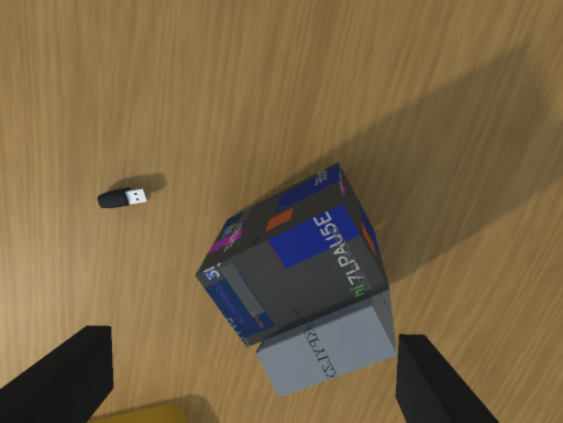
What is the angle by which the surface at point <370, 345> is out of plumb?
roughly 76 deg
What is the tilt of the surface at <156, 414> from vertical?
roughly 0 deg
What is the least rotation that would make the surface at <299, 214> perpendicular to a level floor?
roughly 0 deg
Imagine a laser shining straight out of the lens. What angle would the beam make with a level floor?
roughly 67 deg
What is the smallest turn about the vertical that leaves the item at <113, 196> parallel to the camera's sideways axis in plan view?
roughly 11 deg
